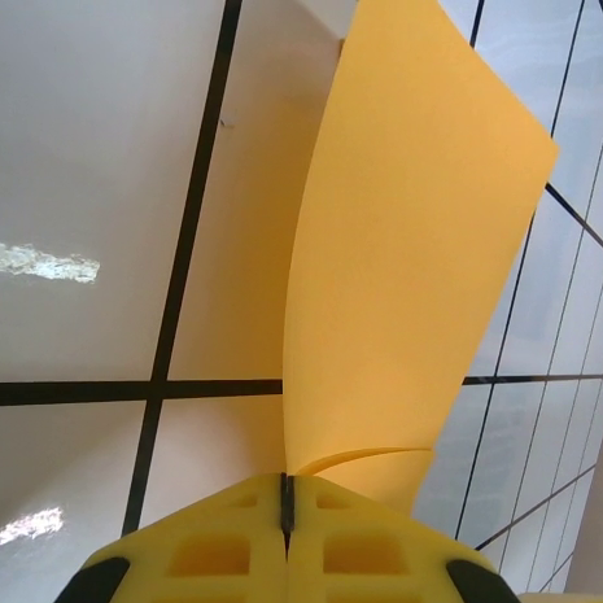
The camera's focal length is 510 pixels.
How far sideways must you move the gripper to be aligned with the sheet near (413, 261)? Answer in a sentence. Centering the tool tip on the sheet near (413, 261) calls for a sideways translation of 3.2 cm right.
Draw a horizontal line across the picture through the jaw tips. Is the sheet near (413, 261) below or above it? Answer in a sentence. The sheet near (413, 261) appears above the jaw tips in the picture.
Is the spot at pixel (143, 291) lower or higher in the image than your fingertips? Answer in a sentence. In the image, the spot at pixel (143, 291) appears higher than the fingertips.
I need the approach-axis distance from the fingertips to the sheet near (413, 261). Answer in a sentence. The sheet near (413, 261) lies ahead of the gripper tips, along the gripper axis, by 5.3 cm.
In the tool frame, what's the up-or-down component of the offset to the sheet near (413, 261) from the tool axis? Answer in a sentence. Measured in the wrist cam image, the sheet near (413, 261)'s vertical distance from the end effector's aim line is 2.7 cm up.
